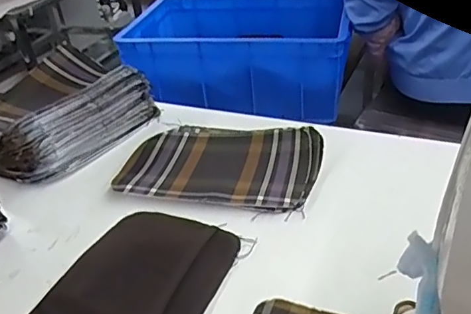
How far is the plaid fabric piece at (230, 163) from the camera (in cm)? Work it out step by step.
Edge pixels: (121, 168), (320, 171)
Real span ≈ 21.5 cm
Apparent span = √((320 − 121)² + (171 − 168)²) = 199 px
Focal length ≈ 500 px
Distance = focal length × real span ÷ apparent span = 500 × 21.5 ÷ 199 = 54.0 cm
